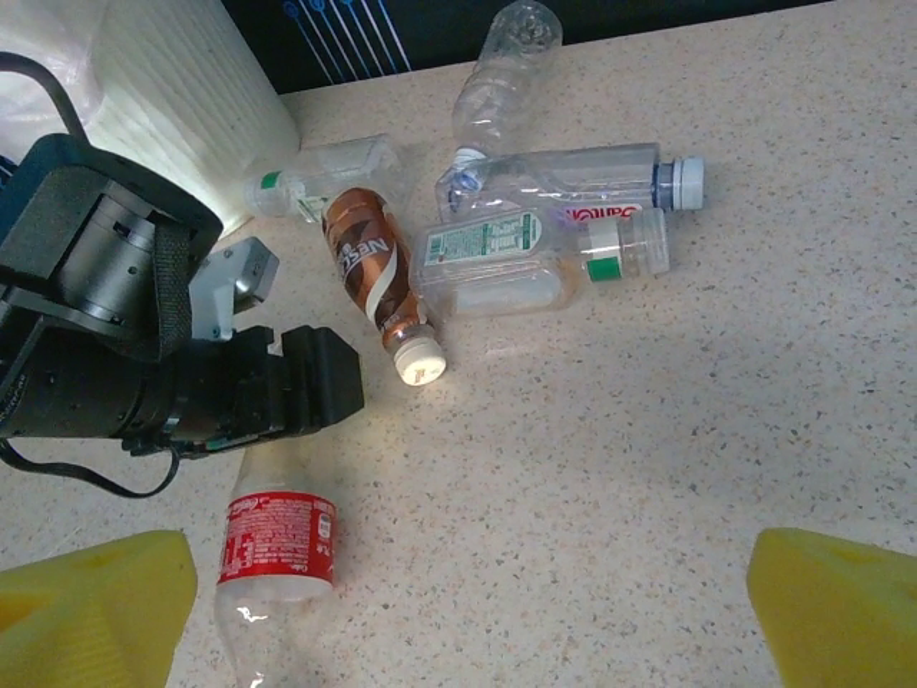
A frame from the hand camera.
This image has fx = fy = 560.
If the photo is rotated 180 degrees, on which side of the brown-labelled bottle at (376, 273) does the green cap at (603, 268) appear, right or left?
left
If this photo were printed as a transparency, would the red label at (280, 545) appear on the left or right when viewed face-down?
right
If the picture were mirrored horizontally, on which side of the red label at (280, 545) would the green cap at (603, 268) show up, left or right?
left
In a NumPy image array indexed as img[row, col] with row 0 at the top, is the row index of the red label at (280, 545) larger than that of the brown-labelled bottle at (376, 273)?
yes
